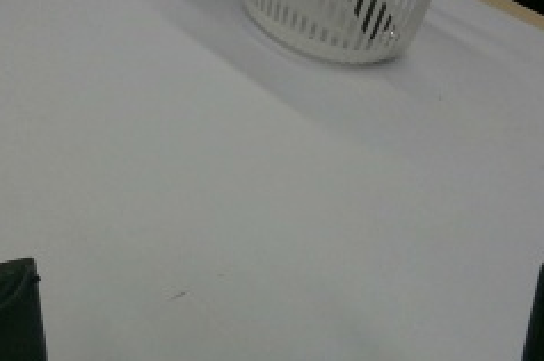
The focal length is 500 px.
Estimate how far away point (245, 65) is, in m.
0.300
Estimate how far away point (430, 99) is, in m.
0.302
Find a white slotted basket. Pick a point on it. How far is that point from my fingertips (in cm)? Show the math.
Where the fingertips would meet: at (280, 275), depth: about 11.2 cm
White slotted basket: at (344, 14), depth: about 28.6 cm
Ahead = object depth - fingertip depth = 28.6 - 11.2 = 17.4 cm
Right of the fingertips: about 5.0 cm
Down from the fingertips: about -14.0 cm
Distance = sqrt(ahead^2 + right^2 + down^2) = sqrt(17.4^2 + 5.0^2 + (-14.0)^2) = 22.9 cm
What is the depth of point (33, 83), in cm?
26.1
